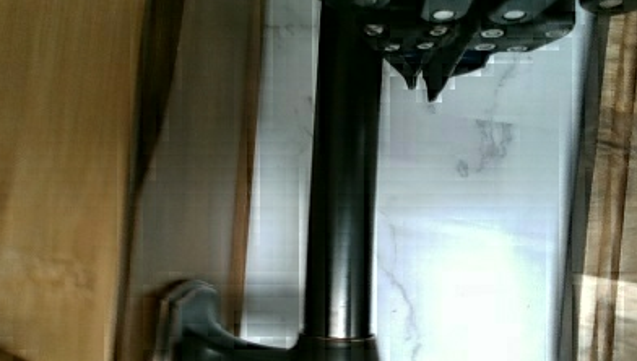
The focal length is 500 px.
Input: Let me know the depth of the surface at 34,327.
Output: 4.4 inches
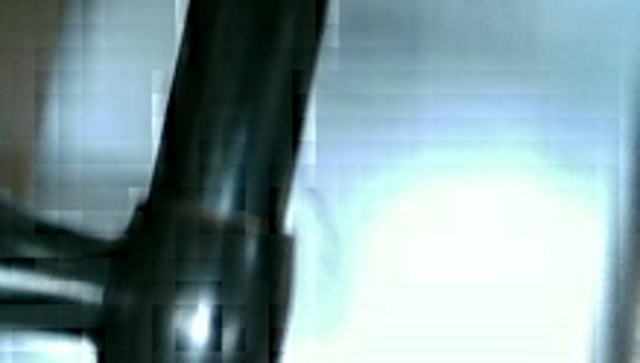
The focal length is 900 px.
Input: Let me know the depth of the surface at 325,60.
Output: 8.5 inches
